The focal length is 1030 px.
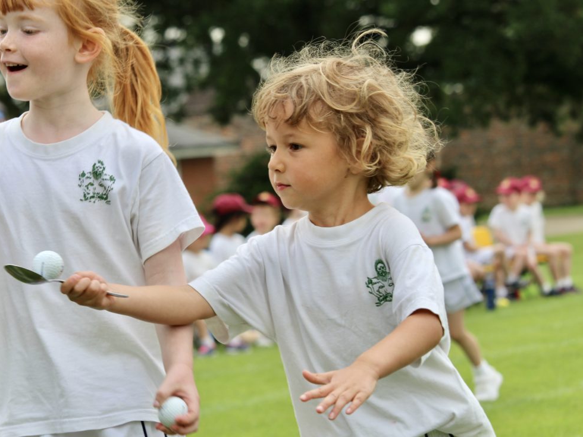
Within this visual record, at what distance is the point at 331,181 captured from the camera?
9.97 feet

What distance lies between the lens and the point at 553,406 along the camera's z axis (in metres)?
7.78

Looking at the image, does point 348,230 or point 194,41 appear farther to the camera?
point 194,41

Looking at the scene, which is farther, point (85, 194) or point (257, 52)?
point (257, 52)

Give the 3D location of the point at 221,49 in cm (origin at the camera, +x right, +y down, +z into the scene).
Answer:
(-167, -404, 2464)

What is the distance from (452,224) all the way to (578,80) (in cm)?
2012

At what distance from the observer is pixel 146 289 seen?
290cm

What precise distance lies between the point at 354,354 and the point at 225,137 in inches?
1463

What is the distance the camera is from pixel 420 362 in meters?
2.86

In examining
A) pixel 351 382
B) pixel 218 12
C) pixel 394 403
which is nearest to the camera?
pixel 351 382

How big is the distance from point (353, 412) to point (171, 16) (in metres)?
23.7

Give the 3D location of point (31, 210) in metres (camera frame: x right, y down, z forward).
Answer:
(-0.76, -0.02, 3.01)

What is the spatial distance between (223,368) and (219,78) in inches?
563

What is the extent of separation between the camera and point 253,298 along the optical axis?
3122 mm

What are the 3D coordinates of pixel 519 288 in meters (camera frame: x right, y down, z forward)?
(3.71, 1.14, 16.86)

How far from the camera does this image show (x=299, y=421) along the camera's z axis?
3127 mm

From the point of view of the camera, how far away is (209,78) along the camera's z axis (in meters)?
25.1

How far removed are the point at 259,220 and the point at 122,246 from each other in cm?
1021

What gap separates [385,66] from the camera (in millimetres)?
3275

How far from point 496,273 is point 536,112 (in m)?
14.5

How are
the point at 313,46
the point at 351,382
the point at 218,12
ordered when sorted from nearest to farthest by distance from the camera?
1. the point at 351,382
2. the point at 313,46
3. the point at 218,12

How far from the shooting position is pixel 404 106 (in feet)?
10.4

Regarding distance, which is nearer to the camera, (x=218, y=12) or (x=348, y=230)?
(x=348, y=230)
